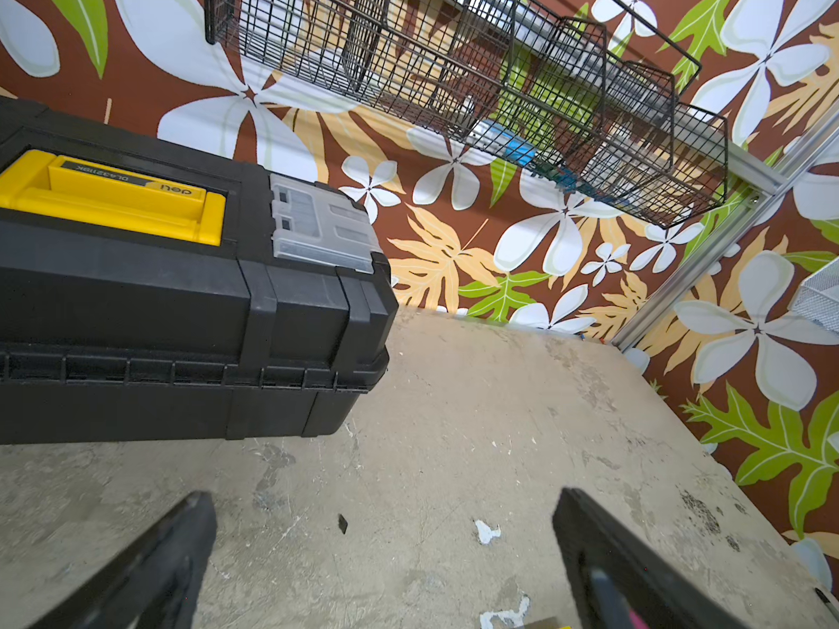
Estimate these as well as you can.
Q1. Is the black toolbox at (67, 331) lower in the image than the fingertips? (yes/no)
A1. no

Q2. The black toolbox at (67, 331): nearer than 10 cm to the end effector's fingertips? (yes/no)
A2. no

